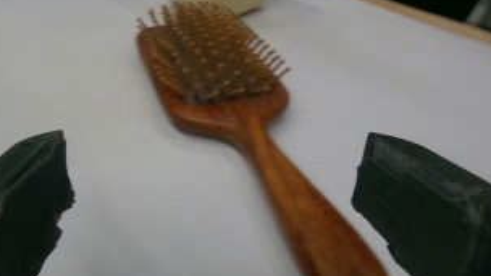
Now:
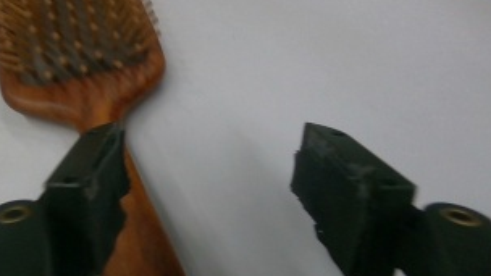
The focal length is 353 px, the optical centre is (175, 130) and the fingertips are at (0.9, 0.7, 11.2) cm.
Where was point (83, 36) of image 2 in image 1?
[227, 73]
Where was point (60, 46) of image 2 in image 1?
[212, 79]
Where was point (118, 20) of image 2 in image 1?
[251, 63]
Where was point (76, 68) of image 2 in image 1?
[227, 93]
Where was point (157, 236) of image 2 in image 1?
[330, 205]
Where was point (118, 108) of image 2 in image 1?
[262, 124]
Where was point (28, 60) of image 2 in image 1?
[189, 87]
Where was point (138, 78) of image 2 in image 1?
[273, 103]
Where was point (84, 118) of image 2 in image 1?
[241, 128]
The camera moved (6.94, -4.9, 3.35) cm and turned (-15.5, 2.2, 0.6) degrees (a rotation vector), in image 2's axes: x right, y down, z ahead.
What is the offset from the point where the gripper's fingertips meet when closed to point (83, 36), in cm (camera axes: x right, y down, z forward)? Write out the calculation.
Same point in image 1: (227, 73)
Lens distortion: small
With the camera's turn undone = (227, 73) rotated by (15.5, -2.2, -0.6) degrees = (216, -32)
Shift in x = 216 - 83 = 133 px
Pixels from centre = 216 - 175 = 41 px
Depth = (focal length * move right - pixels from centre * move ahead) / shift = (353 * 6.94 - 41 * 3.35) / 133 = (2449.82 - 137.35) / 133 = 2312.47 / 133 = 17.4 cm
Right of the camera = (x - centre x) * depth / focal length = (83 - 175) * 17.4 / 353 = -4.5 cm
Down from the camera = (y - centre y) * depth / focal length = (36 - 130) * 17.4 / 353 = -4.6 cm
From the fingertips = (right, down, depth) - fingertips = (-4.5, -4.6, 17.4) - (0.9, 0.7, 11.2) = (-5.4, -5.3, 6.2) cm
Between the fingers? no
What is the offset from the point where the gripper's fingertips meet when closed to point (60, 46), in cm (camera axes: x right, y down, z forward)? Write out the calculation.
Same point in image 1: (212, 79)
Lens distortion: small
With the camera's turn undone = (212, 79) rotated by (15.5, -2.2, -0.6) degrees = (200, -25)
Shift in x = 200 - 60 = 140 px
Pixels from centre = 200 - 175 = 25 px
Depth = (focal length * move right - pixels from centre * move ahead) / shift = (353 * 6.94 - 25 * 3.35) / 140 = (2449.82 - 83.75) / 140 = 2366.07 / 140 = 16.9 cm
Right of the camera = (x - centre x) * depth / focal length = (60 - 175) * 16.9 / 353 = -5.5 cm
Down from the camera = (y - centre y) * depth / focal length = (46 - 130) * 16.9 / 353 = -4.0 cm
From the fingertips = (right, down, depth) - fingertips = (-5.5, -4.0, 16.9) - (0.9, 0.7, 11.2) = (-6.4, -4.7, 5.7) cm
Between the fingers? no
